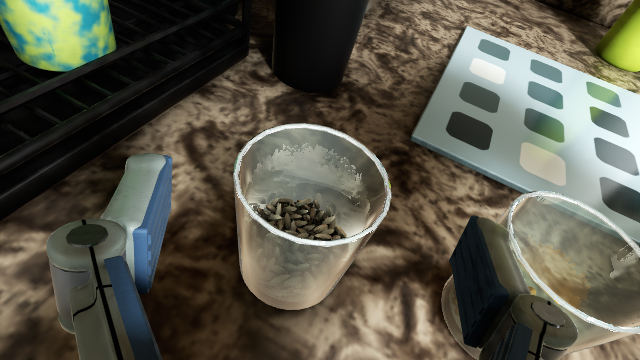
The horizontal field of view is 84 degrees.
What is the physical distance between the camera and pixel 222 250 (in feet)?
0.69

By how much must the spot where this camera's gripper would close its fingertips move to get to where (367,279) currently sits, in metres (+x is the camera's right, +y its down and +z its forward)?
(0.029, 0.047, 0.091)

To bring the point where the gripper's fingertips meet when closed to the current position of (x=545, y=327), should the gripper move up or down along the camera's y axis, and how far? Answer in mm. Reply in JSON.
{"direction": "down", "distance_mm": 21}

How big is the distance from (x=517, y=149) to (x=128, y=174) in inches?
12.98

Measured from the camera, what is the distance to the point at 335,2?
0.880 feet

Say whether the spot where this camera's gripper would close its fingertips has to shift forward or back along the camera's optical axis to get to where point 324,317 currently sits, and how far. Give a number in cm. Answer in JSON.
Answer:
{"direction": "forward", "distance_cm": 7.0}

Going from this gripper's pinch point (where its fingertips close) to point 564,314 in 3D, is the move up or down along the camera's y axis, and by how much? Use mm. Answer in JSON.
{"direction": "down", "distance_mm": 20}

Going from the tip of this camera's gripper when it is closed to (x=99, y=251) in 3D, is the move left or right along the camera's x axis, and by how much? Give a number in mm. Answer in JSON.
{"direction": "left", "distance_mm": 47}

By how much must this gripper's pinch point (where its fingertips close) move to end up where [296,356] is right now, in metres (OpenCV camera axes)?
(-0.012, 0.076, 0.054)

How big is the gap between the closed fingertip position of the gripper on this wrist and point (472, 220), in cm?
5.5

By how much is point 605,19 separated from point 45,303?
0.89 meters

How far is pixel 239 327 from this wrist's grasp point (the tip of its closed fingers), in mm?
95

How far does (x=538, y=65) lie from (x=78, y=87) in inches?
20.40

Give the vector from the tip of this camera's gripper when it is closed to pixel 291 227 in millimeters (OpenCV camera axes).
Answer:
(-16, 13, 72)

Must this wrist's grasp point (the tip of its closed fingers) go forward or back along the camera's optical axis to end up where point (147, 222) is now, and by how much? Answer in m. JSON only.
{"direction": "back", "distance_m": 0.038}

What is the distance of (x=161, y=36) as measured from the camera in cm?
23.8

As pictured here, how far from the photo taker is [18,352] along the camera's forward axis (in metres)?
0.16

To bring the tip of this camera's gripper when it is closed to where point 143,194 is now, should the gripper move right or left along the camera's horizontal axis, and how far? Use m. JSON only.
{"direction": "left", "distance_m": 0.048}

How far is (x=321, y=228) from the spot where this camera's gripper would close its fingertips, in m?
0.07

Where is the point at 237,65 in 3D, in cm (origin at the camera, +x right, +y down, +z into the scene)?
(-7.9, -11.0, 34.0)
